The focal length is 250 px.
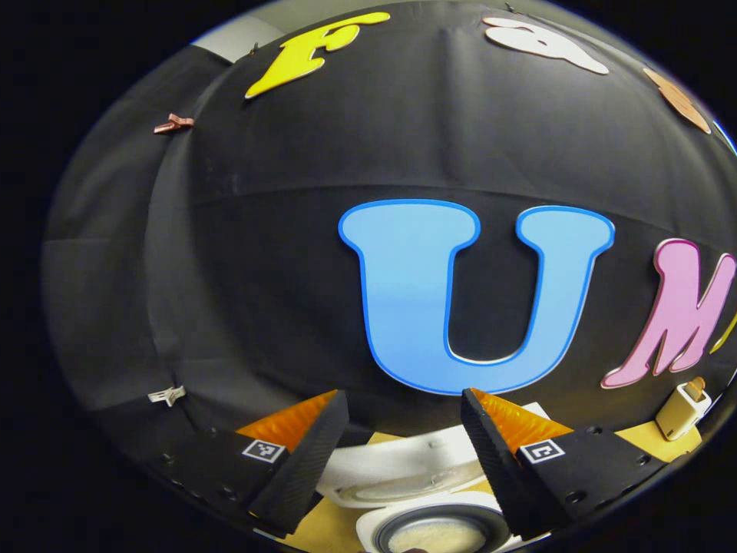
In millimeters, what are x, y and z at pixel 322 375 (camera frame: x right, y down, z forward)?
(-91, 204, 417)

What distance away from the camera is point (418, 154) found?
0.25 meters

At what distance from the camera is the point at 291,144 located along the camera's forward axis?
0.975 feet

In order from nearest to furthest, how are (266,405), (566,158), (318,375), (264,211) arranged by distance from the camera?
(566,158), (264,211), (318,375), (266,405)

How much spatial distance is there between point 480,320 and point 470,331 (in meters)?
0.02

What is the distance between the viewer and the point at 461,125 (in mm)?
222

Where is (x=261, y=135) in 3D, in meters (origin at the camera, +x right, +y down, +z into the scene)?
(-0.182, -0.254, 0.308)

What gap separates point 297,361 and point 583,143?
0.59 m

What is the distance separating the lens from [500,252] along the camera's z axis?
250mm

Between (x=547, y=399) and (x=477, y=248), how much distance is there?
32.9 cm

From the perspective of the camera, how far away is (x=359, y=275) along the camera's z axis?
1.047ft

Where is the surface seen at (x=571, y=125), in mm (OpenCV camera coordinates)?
(235, -220, 166)

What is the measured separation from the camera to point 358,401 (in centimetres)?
42.0

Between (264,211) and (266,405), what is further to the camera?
(266,405)

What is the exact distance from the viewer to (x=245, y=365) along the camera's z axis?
18.69 inches

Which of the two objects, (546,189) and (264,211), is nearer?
(546,189)

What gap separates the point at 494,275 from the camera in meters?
0.26

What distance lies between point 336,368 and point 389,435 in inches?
10.71

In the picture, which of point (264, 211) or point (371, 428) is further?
point (371, 428)

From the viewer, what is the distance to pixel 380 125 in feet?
0.83

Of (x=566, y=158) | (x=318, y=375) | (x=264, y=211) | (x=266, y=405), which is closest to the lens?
(x=566, y=158)

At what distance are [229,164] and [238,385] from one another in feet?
1.70

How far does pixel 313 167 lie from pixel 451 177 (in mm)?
179
